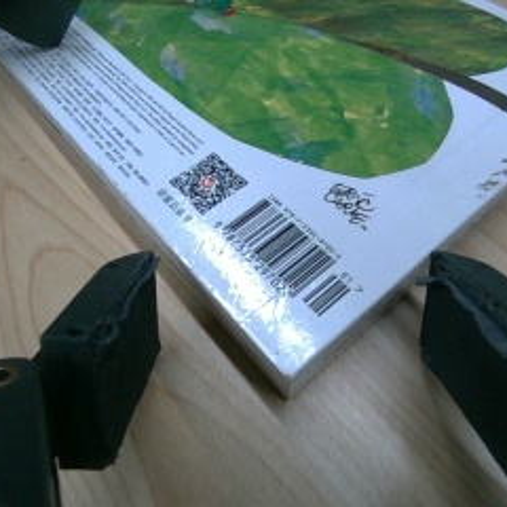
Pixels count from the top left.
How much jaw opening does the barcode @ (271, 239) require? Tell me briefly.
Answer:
The barcode @ (271, 239) is approximately 0.011 m in width.
